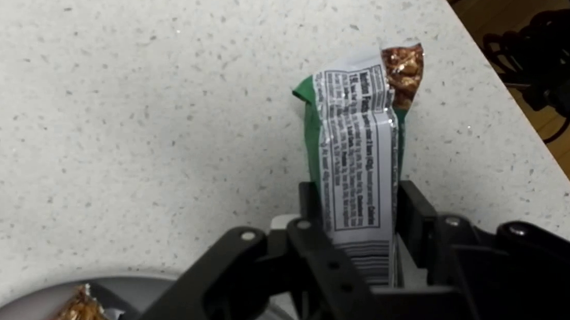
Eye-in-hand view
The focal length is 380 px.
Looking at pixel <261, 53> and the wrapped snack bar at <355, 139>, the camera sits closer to the wrapped snack bar at <355, 139>.
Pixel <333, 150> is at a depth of 14.8 cm.
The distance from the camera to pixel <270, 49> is 18.4 cm.
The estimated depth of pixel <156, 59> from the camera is 18.5 cm.
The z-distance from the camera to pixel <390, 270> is 16.2 cm.
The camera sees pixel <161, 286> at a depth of 21.7 cm.
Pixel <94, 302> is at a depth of 20.4 cm.
